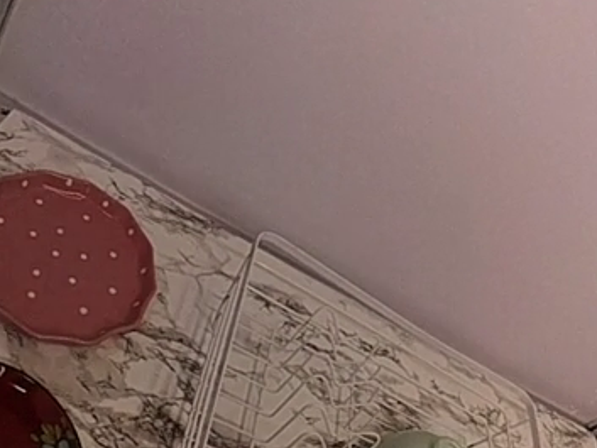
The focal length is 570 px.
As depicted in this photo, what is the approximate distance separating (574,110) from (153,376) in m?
0.531

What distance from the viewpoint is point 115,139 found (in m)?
0.661

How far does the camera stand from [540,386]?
90.0 cm

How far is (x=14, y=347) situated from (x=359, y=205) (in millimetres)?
428

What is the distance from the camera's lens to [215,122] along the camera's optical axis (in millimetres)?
643

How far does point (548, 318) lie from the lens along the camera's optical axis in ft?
2.606

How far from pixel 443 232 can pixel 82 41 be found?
49.5 cm

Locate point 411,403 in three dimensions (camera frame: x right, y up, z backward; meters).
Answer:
(0.142, -0.227, -0.687)

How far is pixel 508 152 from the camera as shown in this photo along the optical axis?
636 mm

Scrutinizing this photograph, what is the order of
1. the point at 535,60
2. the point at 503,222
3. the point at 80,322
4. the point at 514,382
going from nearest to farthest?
the point at 80,322, the point at 535,60, the point at 503,222, the point at 514,382

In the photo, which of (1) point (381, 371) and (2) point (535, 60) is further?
(1) point (381, 371)

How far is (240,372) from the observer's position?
1.852ft

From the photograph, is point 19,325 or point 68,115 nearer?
point 19,325

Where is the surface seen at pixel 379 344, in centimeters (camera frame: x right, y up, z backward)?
(10.6, -15.7, -73.1)

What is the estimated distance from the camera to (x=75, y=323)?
47.6cm

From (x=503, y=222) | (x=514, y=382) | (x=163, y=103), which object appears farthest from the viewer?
(x=514, y=382)

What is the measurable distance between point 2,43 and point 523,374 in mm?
906

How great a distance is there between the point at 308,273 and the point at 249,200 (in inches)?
4.88

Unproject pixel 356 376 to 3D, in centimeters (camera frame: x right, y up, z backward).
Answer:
(6.7, -18.2, -66.3)

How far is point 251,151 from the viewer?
2.171 feet

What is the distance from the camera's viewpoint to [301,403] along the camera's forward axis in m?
0.583

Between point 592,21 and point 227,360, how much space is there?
1.693 feet

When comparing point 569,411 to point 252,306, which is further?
point 569,411
